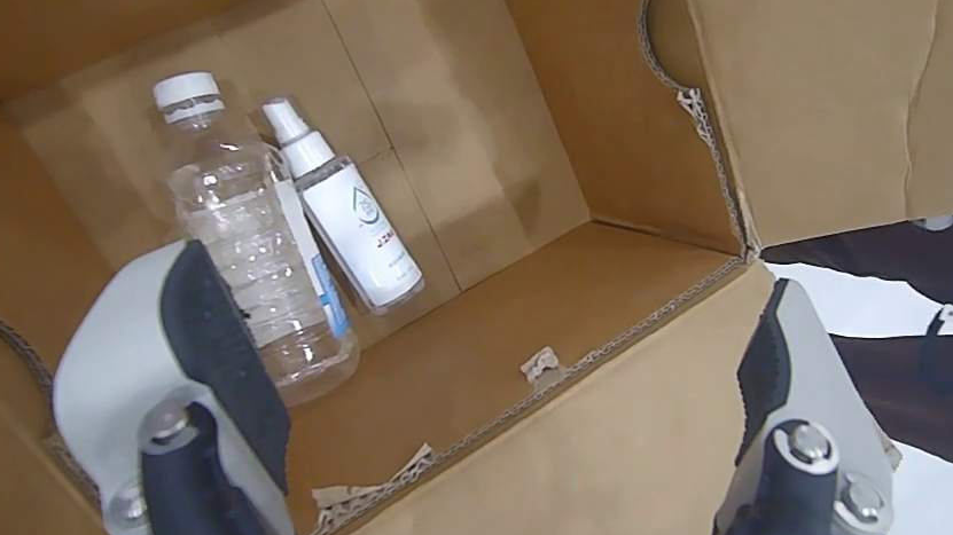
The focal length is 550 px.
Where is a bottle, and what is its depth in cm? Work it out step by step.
Pixel: (346, 213)
Edges: (275, 100), (401, 303)
Size in pixels = √((401 - 275)² + (303 - 100)²) = 239 px
Physical size ≈ 13.9 cm
Distance = focal length × physical size / size in pixels = 550 × 13.9 / 239 = 32.0 cm
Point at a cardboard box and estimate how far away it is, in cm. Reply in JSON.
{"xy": [622, 24], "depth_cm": 27.1}
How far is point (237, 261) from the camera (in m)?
0.289
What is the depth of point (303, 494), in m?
0.242
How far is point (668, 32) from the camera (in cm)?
24.9
